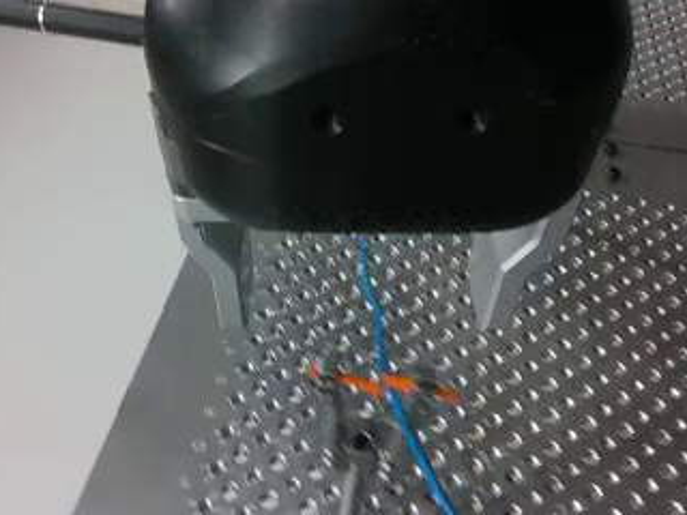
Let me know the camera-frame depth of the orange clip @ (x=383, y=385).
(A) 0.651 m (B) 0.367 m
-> B
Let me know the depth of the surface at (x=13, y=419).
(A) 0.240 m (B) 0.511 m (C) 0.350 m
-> C
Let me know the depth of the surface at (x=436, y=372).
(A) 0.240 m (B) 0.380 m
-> B
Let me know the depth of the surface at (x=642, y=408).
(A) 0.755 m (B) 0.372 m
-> B
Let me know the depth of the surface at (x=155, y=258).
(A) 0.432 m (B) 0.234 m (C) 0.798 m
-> A
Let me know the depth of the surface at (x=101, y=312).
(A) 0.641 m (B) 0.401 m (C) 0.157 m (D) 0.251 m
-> B
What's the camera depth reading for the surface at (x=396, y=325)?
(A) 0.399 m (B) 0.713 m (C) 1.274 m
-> A
